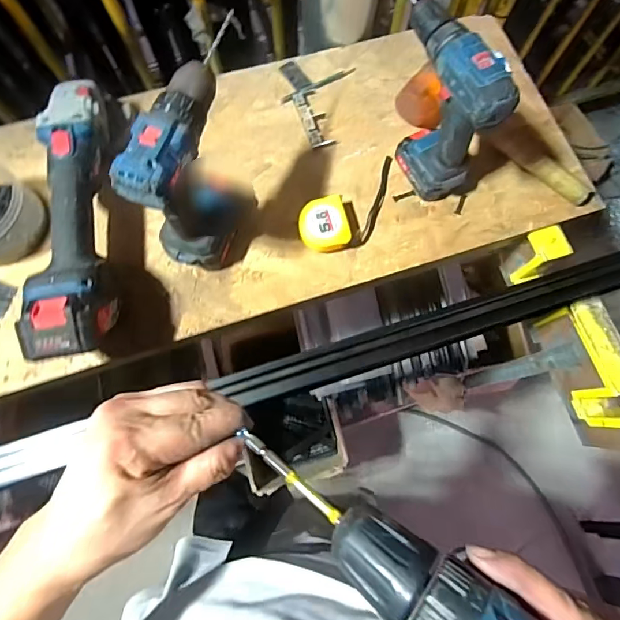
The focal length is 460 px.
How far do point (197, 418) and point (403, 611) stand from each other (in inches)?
5.81

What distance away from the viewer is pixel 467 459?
1.453 metres

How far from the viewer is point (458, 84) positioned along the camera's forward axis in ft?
1.429

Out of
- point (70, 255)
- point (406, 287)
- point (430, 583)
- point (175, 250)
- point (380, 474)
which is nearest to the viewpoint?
point (430, 583)

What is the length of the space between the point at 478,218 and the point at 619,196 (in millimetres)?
1444

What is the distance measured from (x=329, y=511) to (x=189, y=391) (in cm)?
11.2

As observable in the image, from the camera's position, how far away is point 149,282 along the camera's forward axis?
1.876 ft

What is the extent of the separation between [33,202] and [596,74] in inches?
71.16

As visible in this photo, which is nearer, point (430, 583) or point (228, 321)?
point (430, 583)

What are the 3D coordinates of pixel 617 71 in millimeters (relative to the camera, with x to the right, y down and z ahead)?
(1113, -867, 1534)

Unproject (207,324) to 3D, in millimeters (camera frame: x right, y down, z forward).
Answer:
(-127, 13, 582)

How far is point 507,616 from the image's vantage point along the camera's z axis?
22.0 centimetres

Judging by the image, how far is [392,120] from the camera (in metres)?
0.645

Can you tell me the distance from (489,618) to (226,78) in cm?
69.6

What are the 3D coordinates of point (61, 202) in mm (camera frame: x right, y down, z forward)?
(-281, -125, 515)

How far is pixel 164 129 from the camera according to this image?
0.384m

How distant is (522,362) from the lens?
0.782 meters

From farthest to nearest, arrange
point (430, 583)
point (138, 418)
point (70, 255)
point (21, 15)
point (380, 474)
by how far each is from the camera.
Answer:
point (380, 474)
point (21, 15)
point (70, 255)
point (138, 418)
point (430, 583)

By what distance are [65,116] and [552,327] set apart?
0.701 metres

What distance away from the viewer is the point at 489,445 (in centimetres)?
143.3

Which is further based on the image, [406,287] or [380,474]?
[380,474]

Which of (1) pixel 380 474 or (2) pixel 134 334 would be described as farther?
(1) pixel 380 474

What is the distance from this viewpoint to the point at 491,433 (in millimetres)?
1550
